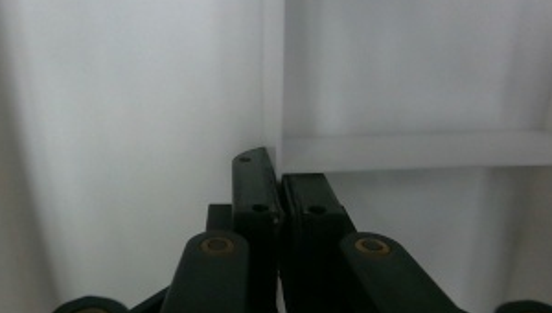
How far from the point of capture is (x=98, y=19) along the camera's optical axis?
95 mm

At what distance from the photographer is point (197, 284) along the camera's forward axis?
6.0 centimetres

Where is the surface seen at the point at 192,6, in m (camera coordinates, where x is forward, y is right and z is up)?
(0.097, -0.021, 0.037)

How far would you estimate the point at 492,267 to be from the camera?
0.122 metres

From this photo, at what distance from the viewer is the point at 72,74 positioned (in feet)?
0.323

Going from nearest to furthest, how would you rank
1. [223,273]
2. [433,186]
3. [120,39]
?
[223,273] → [120,39] → [433,186]

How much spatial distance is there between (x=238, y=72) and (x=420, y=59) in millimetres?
49

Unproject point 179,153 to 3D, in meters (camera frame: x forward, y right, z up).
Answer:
(0.109, -0.027, 0.001)

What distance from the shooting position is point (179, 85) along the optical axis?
103mm

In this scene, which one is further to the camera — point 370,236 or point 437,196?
point 437,196

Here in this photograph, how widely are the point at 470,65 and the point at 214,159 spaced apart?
0.237ft

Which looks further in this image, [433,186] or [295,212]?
[433,186]

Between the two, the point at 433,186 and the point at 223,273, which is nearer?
the point at 223,273

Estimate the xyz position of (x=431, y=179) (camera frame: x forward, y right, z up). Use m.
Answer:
(0.112, 0.041, -0.006)

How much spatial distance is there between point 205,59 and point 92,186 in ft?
0.158

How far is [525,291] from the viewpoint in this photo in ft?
0.400

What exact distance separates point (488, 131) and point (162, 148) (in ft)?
0.292

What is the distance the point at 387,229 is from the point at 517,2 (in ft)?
0.217

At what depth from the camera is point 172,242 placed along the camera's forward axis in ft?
0.345

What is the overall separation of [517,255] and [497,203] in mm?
16

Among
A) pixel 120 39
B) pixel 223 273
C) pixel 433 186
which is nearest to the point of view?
pixel 223 273

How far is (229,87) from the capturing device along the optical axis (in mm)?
101

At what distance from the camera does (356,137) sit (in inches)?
3.88
